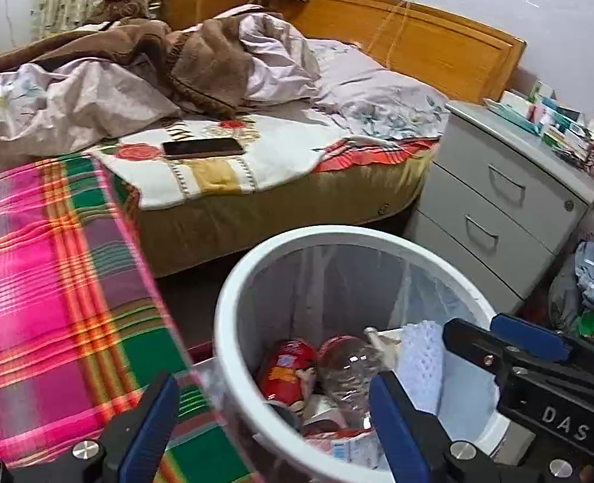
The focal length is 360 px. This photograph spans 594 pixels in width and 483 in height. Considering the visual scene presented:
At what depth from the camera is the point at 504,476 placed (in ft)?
0.20

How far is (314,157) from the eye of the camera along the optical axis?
0.72 metres

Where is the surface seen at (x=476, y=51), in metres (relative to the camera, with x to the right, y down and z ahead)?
(0.584, -0.631, 0.960)

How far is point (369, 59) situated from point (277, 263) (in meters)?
1.10

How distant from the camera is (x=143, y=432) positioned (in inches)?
2.87

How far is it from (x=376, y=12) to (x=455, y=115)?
807mm

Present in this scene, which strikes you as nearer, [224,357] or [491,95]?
[224,357]

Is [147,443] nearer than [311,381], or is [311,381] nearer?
[147,443]

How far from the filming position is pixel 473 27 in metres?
0.95

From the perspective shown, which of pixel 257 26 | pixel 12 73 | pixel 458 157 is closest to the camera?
pixel 12 73

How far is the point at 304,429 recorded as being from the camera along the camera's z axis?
0.28 metres

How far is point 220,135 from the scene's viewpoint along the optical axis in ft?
2.47

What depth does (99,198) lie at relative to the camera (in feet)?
1.04

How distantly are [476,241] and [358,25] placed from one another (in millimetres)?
1059

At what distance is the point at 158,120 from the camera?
779 mm

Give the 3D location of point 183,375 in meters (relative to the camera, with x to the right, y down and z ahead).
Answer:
(-0.067, 0.079, 0.198)

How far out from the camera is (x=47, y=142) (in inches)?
20.75

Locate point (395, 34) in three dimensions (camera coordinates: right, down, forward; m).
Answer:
(0.381, -0.793, 1.184)

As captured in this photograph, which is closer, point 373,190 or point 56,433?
point 56,433

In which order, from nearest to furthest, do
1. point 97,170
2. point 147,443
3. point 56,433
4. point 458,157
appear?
point 147,443 < point 56,433 < point 97,170 < point 458,157

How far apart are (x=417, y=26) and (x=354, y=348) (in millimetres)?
1253

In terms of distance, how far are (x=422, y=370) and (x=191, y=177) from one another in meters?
0.47

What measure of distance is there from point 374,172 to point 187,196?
0.42 meters
